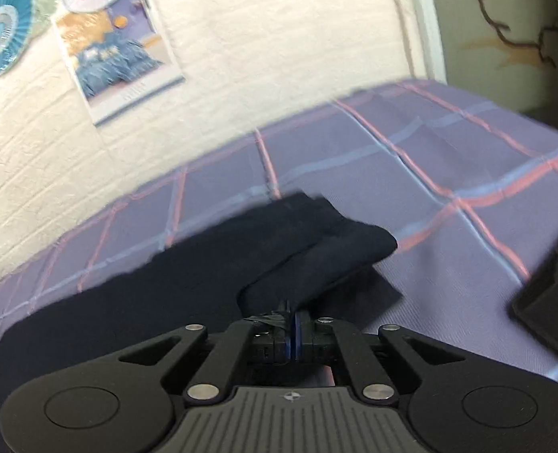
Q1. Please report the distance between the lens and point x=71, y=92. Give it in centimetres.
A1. Around 42.0 cm.

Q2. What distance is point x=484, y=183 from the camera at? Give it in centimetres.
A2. Roughly 23.2 cm from the viewpoint.

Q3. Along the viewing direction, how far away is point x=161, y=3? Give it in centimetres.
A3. 39.1 cm from the camera.

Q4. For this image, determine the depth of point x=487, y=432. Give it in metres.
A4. The depth is 0.034 m.

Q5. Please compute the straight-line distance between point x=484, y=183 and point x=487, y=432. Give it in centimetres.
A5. ~26.5 cm

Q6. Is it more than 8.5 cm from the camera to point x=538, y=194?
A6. yes

